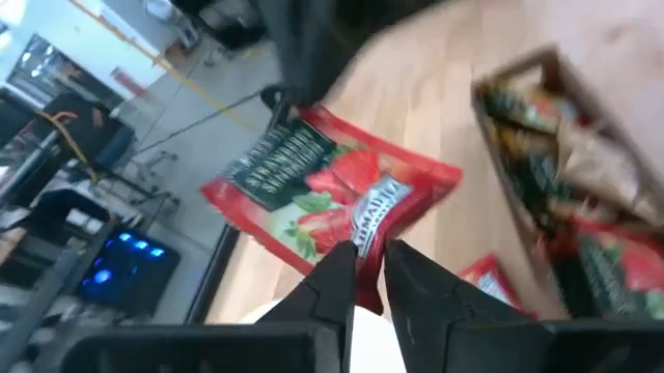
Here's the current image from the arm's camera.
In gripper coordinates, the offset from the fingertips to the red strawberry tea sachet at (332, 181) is 0.01m left, 0.02m up and 0.02m forward.
